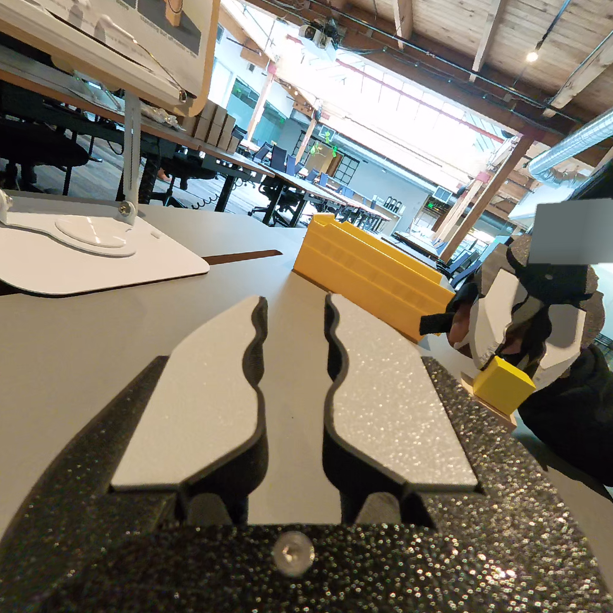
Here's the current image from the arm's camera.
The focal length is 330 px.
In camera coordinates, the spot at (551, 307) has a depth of 26.1 cm.
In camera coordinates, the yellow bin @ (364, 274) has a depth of 57.9 cm.
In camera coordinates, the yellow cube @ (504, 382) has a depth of 21.4 cm.
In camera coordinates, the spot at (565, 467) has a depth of 42.0 cm.
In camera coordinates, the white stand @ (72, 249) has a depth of 30.3 cm.
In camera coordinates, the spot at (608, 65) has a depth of 363.2 cm.
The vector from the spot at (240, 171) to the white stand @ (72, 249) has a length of 283.4 cm.
